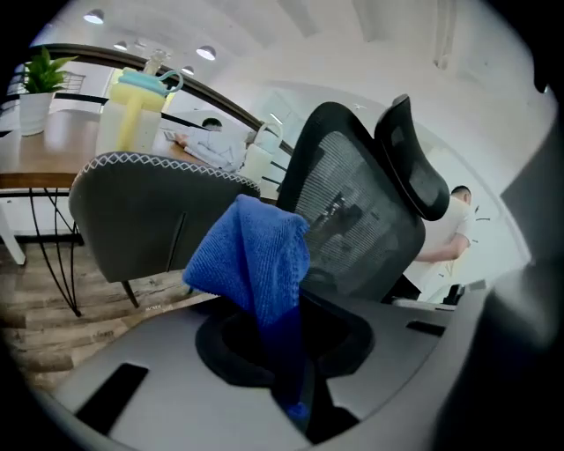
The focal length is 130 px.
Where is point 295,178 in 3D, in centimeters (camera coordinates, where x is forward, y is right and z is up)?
(18.0, 2.1, 6.3)

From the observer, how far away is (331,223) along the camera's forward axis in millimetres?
233

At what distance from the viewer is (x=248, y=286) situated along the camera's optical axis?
0.250 ft

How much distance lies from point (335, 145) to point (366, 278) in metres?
0.332

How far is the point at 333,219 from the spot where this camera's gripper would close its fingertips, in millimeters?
162

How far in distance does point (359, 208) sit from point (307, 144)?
161mm

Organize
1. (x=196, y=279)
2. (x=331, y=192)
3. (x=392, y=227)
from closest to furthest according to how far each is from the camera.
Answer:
(x=196, y=279) < (x=331, y=192) < (x=392, y=227)

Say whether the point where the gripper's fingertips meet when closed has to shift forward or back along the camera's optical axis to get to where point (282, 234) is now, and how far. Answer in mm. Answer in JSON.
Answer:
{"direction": "back", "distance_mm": 25}

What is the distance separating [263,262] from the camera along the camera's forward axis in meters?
0.076

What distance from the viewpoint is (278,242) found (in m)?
0.082

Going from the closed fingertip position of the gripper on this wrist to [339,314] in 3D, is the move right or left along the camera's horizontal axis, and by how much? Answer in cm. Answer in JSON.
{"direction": "right", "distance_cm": 2.5}

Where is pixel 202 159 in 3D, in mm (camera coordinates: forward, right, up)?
(389, -266, 216)

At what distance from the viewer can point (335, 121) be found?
160mm

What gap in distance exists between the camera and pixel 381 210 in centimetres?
25.7

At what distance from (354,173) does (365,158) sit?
0.124ft

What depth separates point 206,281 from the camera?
2.66 inches

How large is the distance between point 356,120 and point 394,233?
29.3cm

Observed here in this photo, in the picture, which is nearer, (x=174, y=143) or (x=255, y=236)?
(x=255, y=236)

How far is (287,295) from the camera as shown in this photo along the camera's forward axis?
7.6 cm

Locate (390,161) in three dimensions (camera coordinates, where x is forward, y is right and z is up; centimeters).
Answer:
(20.4, 21.7, 12.2)

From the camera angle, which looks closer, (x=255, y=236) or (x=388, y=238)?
(x=255, y=236)

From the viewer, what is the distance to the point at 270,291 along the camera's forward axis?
73mm

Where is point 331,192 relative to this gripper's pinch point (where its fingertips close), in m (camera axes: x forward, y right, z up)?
(0.099, 0.076, 0.105)

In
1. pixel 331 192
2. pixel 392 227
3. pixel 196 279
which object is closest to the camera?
pixel 196 279

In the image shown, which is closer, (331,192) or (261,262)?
(261,262)

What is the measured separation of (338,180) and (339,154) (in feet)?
0.134

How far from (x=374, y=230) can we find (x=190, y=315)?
0.347 metres
